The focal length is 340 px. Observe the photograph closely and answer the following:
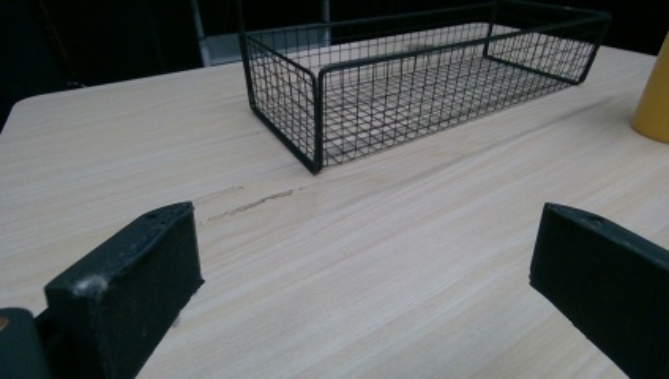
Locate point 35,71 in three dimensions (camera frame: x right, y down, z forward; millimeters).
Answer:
(-1043, -411, 1186)

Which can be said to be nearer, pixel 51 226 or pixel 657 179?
pixel 51 226

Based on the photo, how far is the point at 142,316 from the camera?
0.221ft

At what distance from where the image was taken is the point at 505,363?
14.8 centimetres

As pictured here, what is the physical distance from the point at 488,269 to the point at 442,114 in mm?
202

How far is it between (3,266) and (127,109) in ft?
0.742

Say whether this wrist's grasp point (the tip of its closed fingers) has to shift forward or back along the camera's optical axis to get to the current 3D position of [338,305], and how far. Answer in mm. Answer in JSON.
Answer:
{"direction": "forward", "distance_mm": 60}

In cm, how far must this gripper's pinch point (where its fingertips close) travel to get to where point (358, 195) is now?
13.2

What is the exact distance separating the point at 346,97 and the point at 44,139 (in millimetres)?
303

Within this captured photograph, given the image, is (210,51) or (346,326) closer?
(346,326)

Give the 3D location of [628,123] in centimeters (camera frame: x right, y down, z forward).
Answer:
(28.4, -6.4, 32.8)

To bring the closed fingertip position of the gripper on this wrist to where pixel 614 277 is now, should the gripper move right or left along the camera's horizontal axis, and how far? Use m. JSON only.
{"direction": "right", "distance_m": 0.044}

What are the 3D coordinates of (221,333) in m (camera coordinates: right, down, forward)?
(-0.054, 0.068, 0.162)

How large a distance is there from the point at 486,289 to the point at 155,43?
185.3 centimetres

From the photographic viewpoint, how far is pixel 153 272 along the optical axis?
0.232 ft

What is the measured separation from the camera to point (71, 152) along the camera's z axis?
30.3 cm

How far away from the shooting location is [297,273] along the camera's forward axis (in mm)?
189

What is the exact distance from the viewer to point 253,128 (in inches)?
13.06

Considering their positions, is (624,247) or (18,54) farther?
(18,54)

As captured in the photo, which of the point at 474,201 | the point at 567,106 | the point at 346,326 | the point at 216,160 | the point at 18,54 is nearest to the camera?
the point at 346,326

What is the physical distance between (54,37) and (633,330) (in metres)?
2.170

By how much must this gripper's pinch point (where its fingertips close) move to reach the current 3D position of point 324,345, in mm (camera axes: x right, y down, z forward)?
(-14, 64, 43)

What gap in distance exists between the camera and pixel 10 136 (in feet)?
1.084

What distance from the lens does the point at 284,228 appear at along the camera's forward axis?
22.0 centimetres

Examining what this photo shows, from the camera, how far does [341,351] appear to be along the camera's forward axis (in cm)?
15.4

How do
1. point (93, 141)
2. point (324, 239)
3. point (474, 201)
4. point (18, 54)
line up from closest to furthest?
1. point (324, 239)
2. point (474, 201)
3. point (93, 141)
4. point (18, 54)

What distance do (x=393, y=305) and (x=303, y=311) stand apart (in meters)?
0.045
